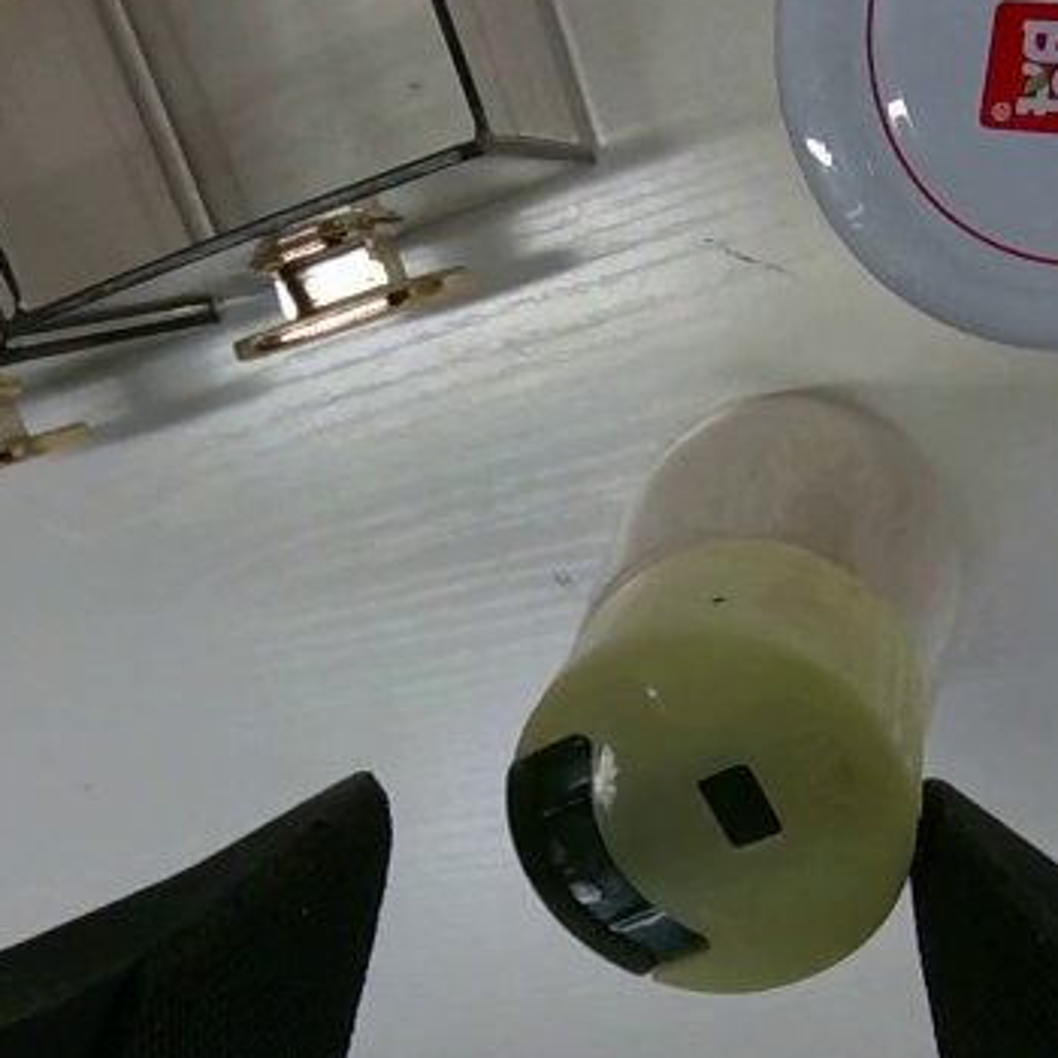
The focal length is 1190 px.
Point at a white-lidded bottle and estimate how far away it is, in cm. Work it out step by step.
Position in the image: (714, 778)
Edge pixels: (590, 611), (920, 776)
Apparent span = √((920 - 590)² + (776 - 611)²) = 369 px
Real span ≈ 4.3 cm
Depth = focal length × real span / apparent span = 1190 × 4.3 / 369 = 13.9 cm
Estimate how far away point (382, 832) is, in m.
0.15
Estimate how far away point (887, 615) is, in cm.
14.0
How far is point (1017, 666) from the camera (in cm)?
23.0
